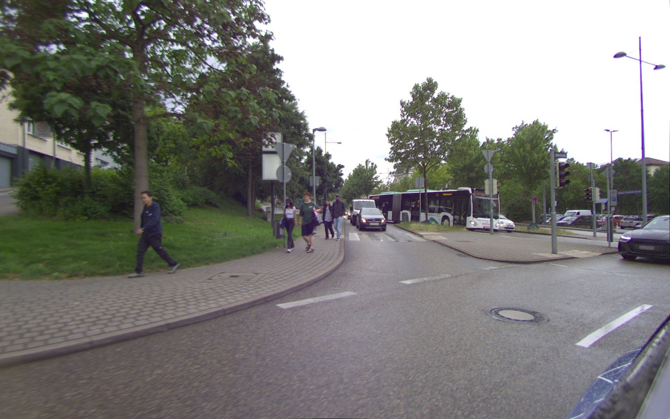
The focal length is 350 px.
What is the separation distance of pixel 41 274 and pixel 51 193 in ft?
22.8

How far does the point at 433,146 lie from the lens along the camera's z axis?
24136mm

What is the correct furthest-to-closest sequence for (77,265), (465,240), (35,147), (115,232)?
(35,147) > (465,240) > (115,232) > (77,265)

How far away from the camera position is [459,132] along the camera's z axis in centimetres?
2192

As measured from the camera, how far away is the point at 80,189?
13.7 m

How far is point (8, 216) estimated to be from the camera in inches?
407

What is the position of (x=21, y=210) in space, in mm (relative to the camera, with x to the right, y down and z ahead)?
(-9938, 159, 11156)

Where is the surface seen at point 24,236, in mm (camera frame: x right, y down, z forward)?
(-7449, 723, 8429)

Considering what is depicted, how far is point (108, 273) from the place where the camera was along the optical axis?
6824mm

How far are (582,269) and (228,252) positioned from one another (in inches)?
366

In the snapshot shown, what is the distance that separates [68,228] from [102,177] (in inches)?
261

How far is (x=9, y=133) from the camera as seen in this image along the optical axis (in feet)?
81.6

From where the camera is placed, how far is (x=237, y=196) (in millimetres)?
46540

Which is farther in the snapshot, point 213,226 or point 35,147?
point 35,147

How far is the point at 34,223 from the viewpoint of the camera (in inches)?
394

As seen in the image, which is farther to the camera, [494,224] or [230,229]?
[494,224]

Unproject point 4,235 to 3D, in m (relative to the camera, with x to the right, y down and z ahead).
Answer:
(-7.69, 0.68, 8.18)

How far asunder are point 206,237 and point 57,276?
5776mm

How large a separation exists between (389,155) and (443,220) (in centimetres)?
707

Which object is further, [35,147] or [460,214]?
[35,147]

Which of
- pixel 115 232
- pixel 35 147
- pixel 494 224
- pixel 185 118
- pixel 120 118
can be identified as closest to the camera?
pixel 185 118

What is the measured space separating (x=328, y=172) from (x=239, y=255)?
106ft

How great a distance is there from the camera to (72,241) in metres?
8.24
